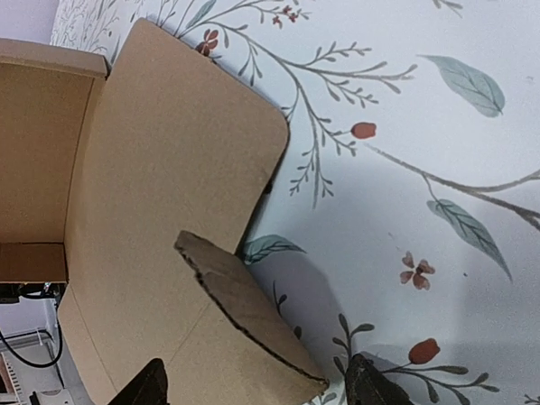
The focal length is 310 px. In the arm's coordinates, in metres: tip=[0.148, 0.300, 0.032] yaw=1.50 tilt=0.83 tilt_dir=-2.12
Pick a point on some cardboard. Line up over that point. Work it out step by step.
Cardboard: pixel (93, 176)
Where the gripper would land: (293, 350)
Gap right in the picture ≈ -0.201 m
Gap up in the picture ≈ 0.077 m
Picture right, in the arm's axes = (cos(yaw), sin(yaw)) = (cos(1.50), sin(1.50)) = (0.071, 0.997)
Picture up, in the arm's axes = (-sin(yaw), cos(yaw)) = (-0.997, 0.071)
Move = gap right * picture right + gap up * picture up = -0.201 * (0.071, 0.997) + 0.077 * (-0.997, 0.071) = (-0.091, -0.195) m
Goal = tip + move = (0.148, 0.300) + (-0.091, -0.195) = (0.057, 0.105) m
Length of the move = sqrt((-0.091)^2 + (-0.195)^2) = 0.215 m
Already lined up (within 0.02 m)? 0.215 >= 0.02, so no
